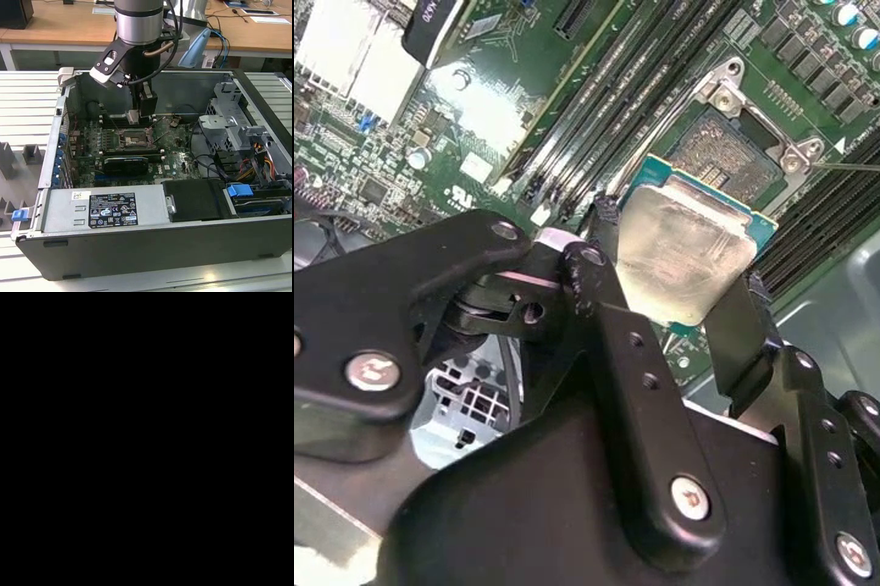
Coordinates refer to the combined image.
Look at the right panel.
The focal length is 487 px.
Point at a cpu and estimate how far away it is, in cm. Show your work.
Location: (685, 244)
Edges: (618, 217), (732, 281)
Apparent size = √((732 - 618)² + (281 - 217)²) = 131 px
Physical size ≈ 4.1 cm
Depth = focal length × physical size / apparent size = 487 × 4.1 / 131 = 15.2 cm
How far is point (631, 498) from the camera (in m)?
0.061
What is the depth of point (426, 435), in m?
0.236
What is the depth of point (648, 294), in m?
0.155
